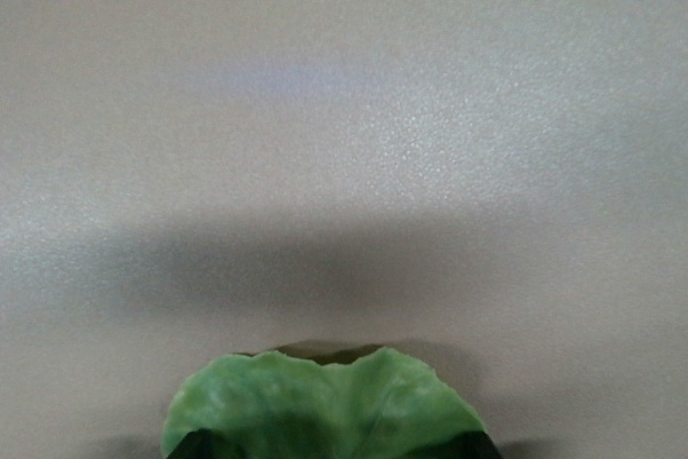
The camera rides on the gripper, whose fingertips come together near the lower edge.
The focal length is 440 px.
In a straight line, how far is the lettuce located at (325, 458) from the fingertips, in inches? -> Approximately 1.1 in.
